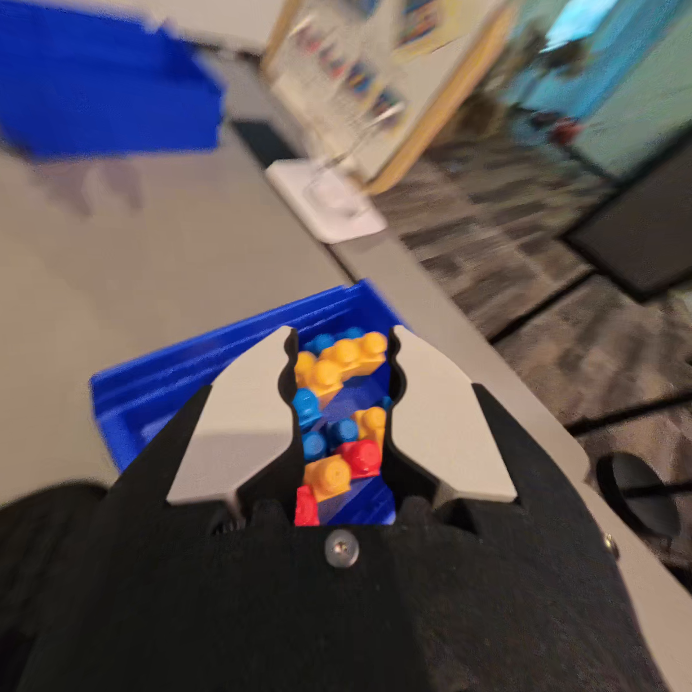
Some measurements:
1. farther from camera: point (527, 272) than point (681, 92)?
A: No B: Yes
A
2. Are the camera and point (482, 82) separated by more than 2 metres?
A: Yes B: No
A
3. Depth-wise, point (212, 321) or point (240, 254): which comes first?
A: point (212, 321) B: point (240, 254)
A
